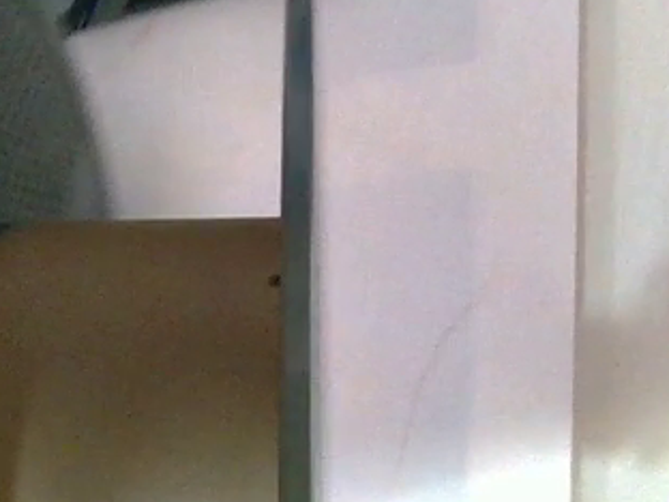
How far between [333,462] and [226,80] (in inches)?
6.92

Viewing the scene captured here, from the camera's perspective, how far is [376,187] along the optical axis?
0.427 m

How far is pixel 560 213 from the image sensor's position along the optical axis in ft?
2.248

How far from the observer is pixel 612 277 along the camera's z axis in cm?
77.3

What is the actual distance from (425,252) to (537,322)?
0.648 feet

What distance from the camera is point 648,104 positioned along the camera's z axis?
77.4 centimetres

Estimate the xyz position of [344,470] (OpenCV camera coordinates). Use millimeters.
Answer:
(4, 103, 392)

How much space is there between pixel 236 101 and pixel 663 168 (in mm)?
540

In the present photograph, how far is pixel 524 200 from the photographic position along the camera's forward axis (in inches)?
24.24

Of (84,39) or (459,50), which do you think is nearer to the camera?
(84,39)

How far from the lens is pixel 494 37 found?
0.570m

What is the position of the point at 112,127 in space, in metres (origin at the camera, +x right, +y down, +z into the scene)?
(-0.072, -0.040, 0.274)

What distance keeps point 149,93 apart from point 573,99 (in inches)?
20.06

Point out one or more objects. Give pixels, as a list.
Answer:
- brown core (114, 415)

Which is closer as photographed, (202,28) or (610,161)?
(202,28)

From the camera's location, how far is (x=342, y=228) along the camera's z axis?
0.397 m

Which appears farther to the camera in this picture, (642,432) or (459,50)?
(642,432)

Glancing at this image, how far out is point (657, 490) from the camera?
734 millimetres
